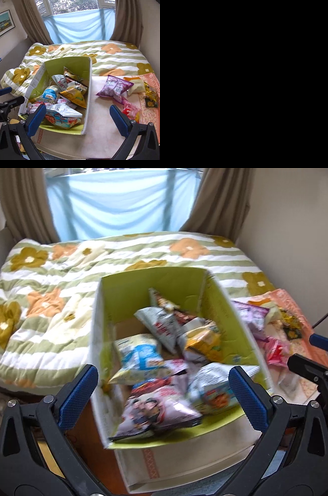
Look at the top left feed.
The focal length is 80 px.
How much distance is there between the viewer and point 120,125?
0.071 metres

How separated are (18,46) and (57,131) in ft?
4.922

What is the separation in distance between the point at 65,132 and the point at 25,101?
21.9cm

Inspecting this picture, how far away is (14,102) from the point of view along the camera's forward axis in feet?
0.322

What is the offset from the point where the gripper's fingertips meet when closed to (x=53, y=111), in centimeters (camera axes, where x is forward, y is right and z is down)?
(4.8, -6.4, 3.7)

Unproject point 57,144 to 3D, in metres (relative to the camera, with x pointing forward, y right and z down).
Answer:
(0.214, -0.091, 0.263)

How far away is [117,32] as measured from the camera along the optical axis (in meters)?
0.983

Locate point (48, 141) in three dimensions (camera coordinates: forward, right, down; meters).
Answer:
(0.222, -0.136, 0.263)

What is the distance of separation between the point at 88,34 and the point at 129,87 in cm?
135.9

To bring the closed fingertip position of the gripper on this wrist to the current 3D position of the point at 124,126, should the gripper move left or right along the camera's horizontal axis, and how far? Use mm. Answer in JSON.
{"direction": "right", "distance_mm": 55}

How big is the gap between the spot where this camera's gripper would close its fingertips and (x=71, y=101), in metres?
0.170

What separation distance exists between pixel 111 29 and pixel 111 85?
54.45 inches

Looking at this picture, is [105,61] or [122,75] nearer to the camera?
[122,75]

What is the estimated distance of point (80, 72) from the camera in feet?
1.267

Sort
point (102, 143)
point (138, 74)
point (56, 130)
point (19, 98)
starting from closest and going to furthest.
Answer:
point (19, 98) → point (56, 130) → point (102, 143) → point (138, 74)

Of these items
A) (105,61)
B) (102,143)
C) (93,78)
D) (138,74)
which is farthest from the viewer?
(105,61)

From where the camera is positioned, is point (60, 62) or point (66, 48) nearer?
point (60, 62)

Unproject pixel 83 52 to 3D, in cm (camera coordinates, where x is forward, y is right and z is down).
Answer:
(95.9, 4.5, -37.2)

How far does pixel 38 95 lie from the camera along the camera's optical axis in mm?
322

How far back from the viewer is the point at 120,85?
275 millimetres

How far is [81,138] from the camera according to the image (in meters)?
0.226

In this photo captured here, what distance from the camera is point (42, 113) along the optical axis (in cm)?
8.9

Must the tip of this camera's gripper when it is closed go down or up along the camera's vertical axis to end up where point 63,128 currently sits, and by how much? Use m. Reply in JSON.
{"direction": "down", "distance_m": 0.097}

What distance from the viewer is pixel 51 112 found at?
0.177 m

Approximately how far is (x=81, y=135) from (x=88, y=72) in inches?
11.33

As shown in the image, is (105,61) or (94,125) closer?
(94,125)

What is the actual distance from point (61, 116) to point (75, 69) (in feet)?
0.839
